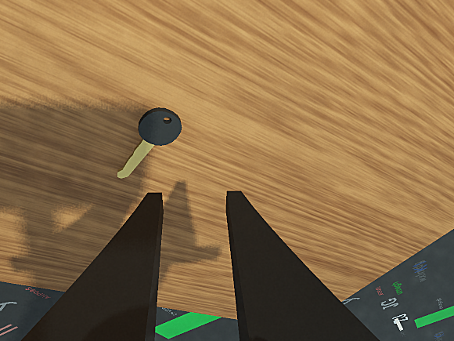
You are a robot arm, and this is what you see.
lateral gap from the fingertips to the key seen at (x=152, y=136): 2.0 centimeters to the left
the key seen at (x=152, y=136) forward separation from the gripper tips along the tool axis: 5.6 centimeters
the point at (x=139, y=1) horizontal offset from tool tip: 1.9 centimeters to the left
